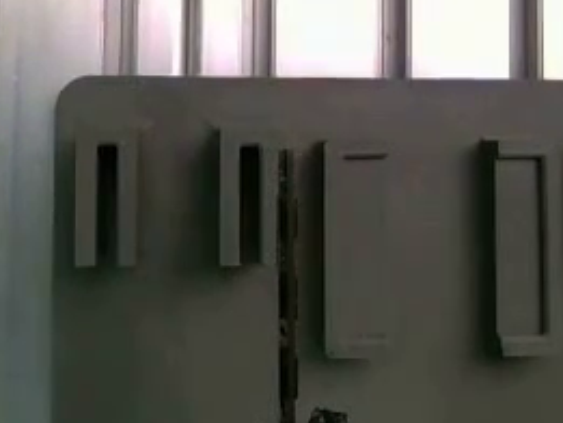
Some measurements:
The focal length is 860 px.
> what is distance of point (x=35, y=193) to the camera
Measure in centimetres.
23.6
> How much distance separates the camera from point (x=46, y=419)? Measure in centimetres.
24.0
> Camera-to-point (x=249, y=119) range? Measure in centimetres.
23.6
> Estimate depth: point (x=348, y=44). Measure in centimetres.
24.4
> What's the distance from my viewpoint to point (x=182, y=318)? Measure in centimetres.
23.9
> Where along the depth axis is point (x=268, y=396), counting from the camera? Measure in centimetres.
24.4
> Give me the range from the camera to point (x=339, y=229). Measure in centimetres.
23.3
